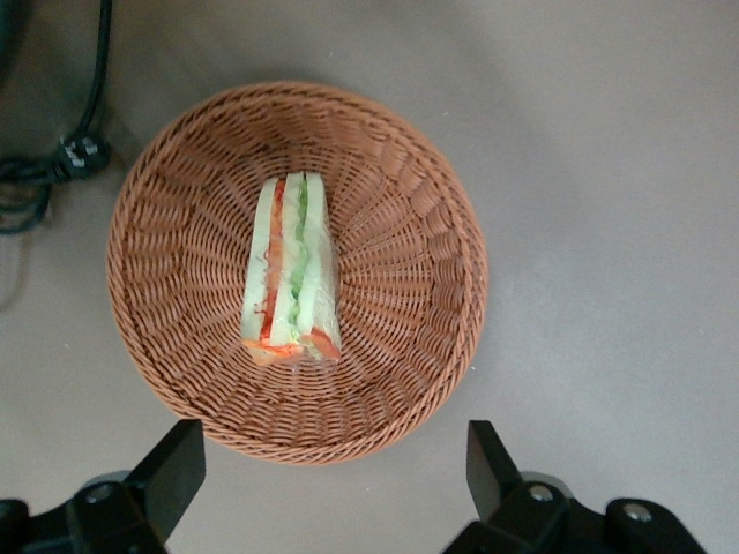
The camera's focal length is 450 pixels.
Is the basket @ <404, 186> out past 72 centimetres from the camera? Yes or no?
No.
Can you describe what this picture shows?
A wrapped sandwich lies in a round woven brown basket on a plain grey surface, with a black cable at the upper left and two black gripper fingers at the bottom.
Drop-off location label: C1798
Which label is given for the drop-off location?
The drop-off location label is C1798.
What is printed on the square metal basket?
The basket is round and woven, not square and metal, and it has no visible printing.
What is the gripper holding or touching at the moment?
The gripper's fingers are open and it doesn't appear to be holding anything.
